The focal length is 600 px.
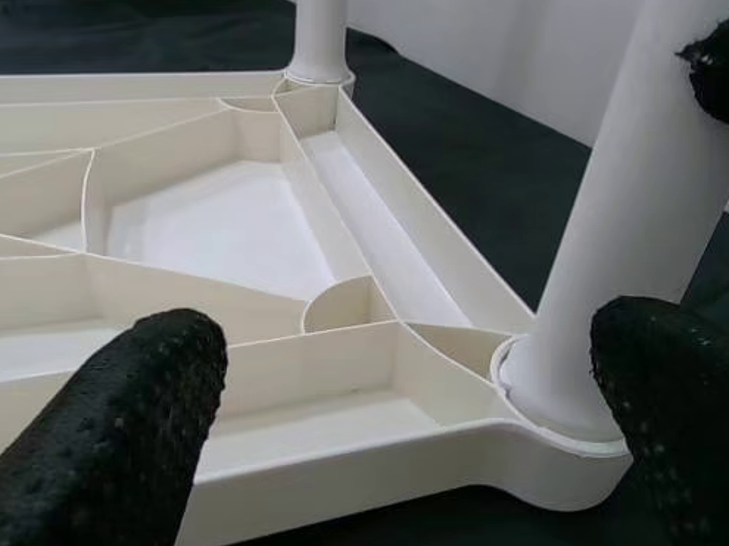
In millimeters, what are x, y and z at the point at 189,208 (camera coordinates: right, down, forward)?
(-97, -36, 334)

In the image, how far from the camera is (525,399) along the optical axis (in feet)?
0.632

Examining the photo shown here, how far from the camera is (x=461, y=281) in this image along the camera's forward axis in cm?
27.7

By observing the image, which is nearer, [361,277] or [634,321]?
[634,321]

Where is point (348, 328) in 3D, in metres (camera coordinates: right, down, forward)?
(-0.005, 0.019, 0.206)

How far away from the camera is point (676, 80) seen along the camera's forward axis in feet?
0.462

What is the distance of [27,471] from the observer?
59 mm

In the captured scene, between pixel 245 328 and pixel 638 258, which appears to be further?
pixel 245 328

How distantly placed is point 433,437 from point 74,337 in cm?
14.6

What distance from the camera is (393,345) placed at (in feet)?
0.718

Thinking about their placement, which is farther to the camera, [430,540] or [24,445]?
[430,540]

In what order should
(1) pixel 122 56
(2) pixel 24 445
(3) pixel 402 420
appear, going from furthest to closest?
(1) pixel 122 56
(3) pixel 402 420
(2) pixel 24 445

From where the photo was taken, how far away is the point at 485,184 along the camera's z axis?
391 mm

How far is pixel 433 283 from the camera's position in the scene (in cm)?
29.4

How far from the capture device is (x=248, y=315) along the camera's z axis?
0.746ft

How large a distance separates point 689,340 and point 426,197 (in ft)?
0.776

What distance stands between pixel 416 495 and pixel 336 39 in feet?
1.102

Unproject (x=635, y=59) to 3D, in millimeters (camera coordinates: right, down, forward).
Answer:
(68, -53, 149)

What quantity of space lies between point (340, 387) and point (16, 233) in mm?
187

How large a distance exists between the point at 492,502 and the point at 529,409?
0.109ft

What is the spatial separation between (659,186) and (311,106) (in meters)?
0.306

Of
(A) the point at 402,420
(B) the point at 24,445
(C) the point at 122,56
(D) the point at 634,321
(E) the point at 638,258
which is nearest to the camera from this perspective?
(B) the point at 24,445

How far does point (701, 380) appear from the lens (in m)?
0.073
